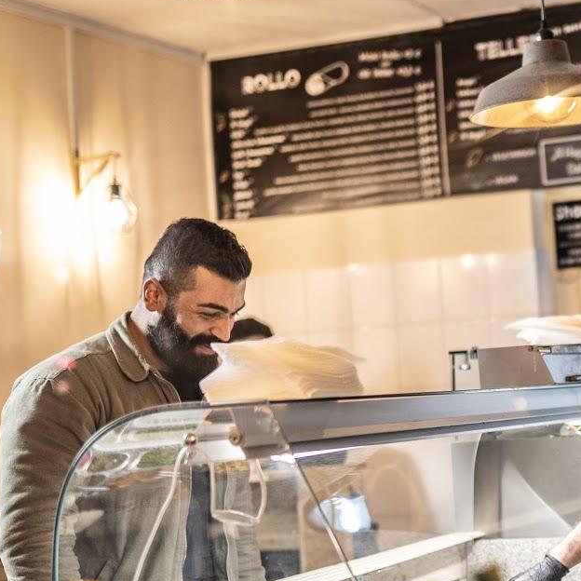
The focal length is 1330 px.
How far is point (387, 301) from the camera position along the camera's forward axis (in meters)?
6.71

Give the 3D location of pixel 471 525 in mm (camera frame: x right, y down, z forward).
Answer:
(478, 621, 3473)

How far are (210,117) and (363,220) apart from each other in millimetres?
1014

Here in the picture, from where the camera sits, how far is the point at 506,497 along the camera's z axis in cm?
350

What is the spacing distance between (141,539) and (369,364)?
4.45m

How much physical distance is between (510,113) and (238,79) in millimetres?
3491

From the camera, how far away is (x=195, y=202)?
6978 mm

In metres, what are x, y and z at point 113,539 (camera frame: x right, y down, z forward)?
(-0.31, 0.43, 2.29)

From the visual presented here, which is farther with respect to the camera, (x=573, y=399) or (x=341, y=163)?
(x=341, y=163)

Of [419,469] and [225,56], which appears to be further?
[225,56]

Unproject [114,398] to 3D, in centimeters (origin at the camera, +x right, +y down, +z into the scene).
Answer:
(-42, 26, 316)

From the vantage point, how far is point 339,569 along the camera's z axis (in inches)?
105

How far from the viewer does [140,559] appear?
2317 millimetres

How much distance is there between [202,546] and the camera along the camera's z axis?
2.40m

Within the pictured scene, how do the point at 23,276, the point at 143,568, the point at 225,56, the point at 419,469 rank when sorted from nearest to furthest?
the point at 143,568
the point at 419,469
the point at 23,276
the point at 225,56

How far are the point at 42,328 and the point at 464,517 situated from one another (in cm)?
302

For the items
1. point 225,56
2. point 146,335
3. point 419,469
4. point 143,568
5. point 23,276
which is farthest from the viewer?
point 225,56

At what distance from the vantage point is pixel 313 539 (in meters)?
2.34

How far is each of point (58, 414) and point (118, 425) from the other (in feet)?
2.49

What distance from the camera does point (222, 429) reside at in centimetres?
220

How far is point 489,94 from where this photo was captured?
341 centimetres

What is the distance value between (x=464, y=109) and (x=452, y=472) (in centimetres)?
355

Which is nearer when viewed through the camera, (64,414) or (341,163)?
(64,414)
